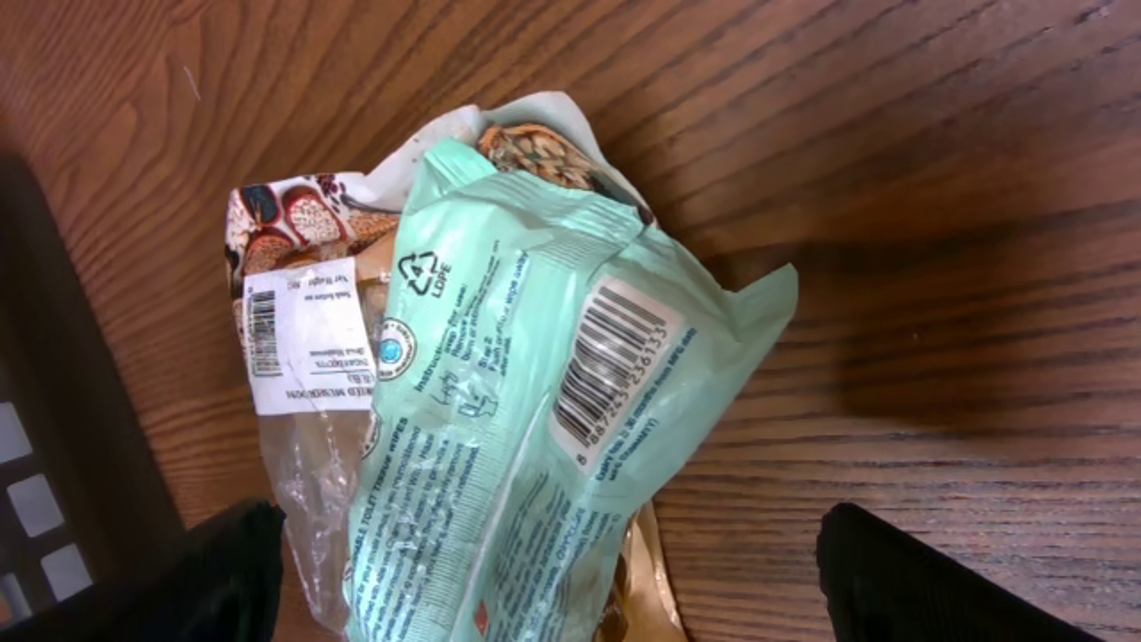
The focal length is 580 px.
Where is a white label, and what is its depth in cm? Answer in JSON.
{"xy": [305, 339], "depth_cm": 15.0}
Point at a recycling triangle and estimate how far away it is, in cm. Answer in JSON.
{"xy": [423, 270], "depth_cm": 11.8}
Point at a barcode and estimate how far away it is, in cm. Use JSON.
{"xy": [614, 357], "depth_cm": 9.4}
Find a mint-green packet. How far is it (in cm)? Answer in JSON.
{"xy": [517, 393], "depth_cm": 11.0}
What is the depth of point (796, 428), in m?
0.121
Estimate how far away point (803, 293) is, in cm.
11.3
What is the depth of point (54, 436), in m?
0.275
